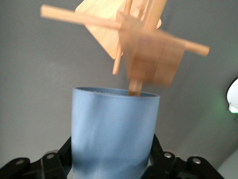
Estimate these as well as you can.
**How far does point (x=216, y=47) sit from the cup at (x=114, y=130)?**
45.4 centimetres.

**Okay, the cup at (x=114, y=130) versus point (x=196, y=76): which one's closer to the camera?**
The cup at (x=114, y=130).

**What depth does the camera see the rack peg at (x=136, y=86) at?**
10.1 centimetres.

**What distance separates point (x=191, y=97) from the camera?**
50.3 centimetres.

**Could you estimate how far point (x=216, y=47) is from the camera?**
41.6 centimetres.

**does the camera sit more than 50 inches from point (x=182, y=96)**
No.

